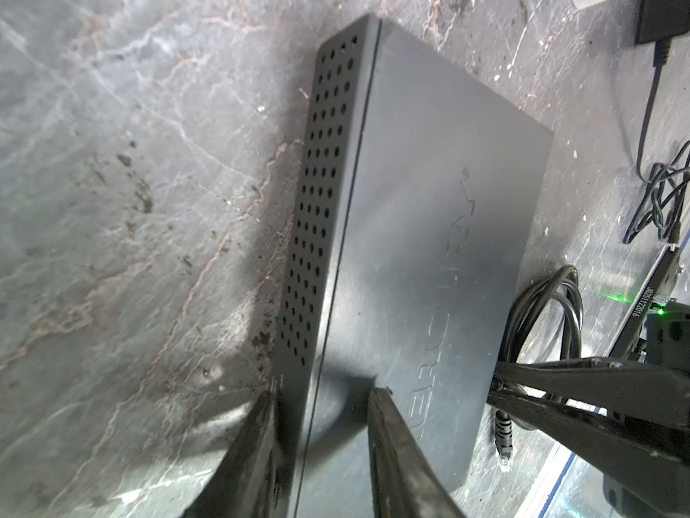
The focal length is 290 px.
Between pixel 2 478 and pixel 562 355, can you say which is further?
pixel 562 355

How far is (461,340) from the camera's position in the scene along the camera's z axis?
0.397 ft

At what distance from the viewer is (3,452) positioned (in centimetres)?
6.5

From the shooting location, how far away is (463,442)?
0.141 meters

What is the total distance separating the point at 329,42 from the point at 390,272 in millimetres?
64

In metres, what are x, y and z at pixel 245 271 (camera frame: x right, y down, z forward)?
(-0.031, 0.003, 0.088)

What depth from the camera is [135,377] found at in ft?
0.254

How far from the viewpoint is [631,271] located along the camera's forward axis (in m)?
0.341

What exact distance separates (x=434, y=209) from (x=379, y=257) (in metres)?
0.025

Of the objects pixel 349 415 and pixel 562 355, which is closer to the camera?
pixel 349 415

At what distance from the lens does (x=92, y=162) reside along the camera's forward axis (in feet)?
0.201

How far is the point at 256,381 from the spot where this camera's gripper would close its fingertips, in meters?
0.024

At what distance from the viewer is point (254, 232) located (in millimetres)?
87

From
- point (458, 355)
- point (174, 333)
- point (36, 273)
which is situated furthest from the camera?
point (458, 355)

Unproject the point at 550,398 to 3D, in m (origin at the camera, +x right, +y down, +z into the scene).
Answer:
(0.105, 0.066, 0.160)

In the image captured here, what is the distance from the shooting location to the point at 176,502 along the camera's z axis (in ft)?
0.308

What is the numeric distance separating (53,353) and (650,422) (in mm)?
213

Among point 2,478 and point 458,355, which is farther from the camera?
point 458,355

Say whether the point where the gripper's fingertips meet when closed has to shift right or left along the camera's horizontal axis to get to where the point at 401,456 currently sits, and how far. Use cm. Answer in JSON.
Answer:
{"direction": "right", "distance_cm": 2.0}

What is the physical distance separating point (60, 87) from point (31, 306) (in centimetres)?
4.6

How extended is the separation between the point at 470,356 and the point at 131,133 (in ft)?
0.452

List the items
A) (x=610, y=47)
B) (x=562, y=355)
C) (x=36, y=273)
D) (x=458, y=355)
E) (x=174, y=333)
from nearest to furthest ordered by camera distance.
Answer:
(x=36, y=273)
(x=174, y=333)
(x=458, y=355)
(x=610, y=47)
(x=562, y=355)

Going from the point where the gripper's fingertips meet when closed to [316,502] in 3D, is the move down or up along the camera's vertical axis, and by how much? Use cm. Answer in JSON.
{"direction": "down", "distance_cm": 2.4}

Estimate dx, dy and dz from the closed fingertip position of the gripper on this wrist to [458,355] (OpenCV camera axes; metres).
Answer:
(0.053, -0.011, 0.026)

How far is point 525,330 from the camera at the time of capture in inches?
7.58

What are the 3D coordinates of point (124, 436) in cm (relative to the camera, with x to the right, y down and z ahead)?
(-6.2, 4.6, 8.0)
